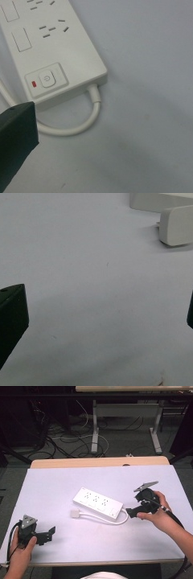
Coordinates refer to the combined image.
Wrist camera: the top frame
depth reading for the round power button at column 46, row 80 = 6.8 inches
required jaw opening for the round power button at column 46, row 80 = 0.5 inches
